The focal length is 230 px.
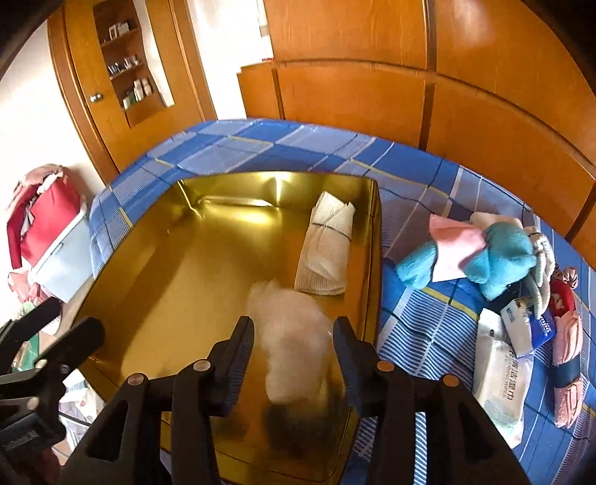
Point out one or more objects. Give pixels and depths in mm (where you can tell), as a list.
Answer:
- white wipes pack (503, 369)
- gold tray (142, 269): 254 mm
- rolled white cloth (326, 246): 196 mm
- crumpled clear plastic bag (294, 343)

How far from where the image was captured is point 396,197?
26.8 centimetres

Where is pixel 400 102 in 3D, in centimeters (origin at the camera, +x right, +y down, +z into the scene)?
(20.6, -30.0, 32.4)

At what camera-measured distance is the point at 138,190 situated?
16.22 inches

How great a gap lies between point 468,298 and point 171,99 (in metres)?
1.907

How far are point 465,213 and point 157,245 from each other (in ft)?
1.373

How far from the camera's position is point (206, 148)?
1.573ft

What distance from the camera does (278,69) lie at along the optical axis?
17.02 inches

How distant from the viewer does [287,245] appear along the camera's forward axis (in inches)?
9.58

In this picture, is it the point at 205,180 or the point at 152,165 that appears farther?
the point at 152,165

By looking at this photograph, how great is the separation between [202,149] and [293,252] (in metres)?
0.424

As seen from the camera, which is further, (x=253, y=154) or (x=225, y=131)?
(x=225, y=131)

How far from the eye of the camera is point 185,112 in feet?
4.366

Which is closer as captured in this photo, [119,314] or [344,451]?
[344,451]

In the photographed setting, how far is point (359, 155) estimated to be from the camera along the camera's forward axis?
1.134 ft

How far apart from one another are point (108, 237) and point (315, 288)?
14.89 inches

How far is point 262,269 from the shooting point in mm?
229

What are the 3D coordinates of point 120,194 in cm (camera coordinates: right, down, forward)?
(-42.4, -16.1, 42.9)
